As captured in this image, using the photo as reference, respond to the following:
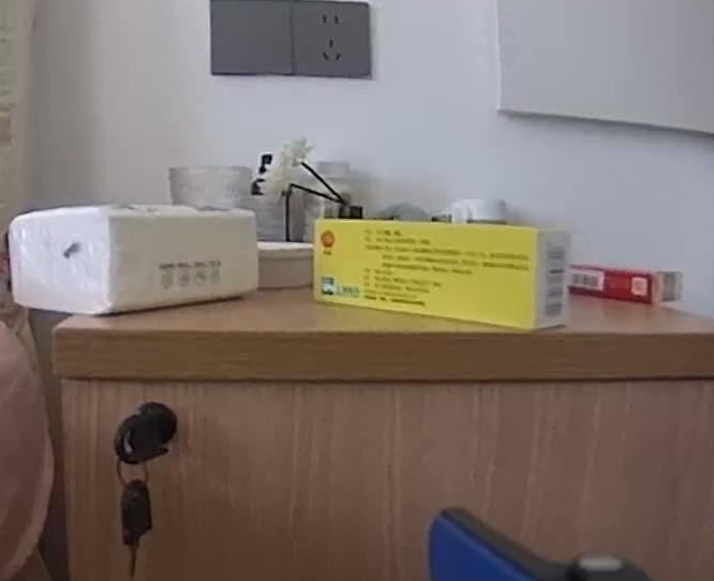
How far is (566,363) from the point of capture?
1.325 feet

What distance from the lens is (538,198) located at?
2.875 ft

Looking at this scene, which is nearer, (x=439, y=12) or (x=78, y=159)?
(x=78, y=159)

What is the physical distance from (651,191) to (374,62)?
362 mm

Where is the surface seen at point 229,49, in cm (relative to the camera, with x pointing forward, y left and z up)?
(79.4, 12.5, 25.1)

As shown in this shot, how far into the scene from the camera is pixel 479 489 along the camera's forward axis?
0.41m

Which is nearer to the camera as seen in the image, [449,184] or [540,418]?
[540,418]

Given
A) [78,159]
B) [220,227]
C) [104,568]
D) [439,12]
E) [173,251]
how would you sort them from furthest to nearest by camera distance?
[439,12], [78,159], [220,227], [173,251], [104,568]

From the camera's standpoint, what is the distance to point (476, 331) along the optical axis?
395 millimetres

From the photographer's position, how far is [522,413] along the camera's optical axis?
16.14 inches

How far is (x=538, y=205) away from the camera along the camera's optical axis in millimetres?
877

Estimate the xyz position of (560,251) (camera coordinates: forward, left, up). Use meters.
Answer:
(0.411, -0.108, 0.021)

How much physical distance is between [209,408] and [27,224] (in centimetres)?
15.9

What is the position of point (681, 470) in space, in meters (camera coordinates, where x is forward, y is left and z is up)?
(0.431, -0.194, -0.100)

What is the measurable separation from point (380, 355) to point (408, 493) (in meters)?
0.08

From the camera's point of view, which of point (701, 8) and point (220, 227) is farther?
point (701, 8)

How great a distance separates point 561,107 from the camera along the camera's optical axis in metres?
0.85

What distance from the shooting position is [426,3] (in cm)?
83.0

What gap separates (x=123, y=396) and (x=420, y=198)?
530 mm

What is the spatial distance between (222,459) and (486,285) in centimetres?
16.4

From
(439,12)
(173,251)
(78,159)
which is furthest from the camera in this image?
(439,12)

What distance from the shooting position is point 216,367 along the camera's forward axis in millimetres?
376

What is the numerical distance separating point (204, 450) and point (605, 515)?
0.23m
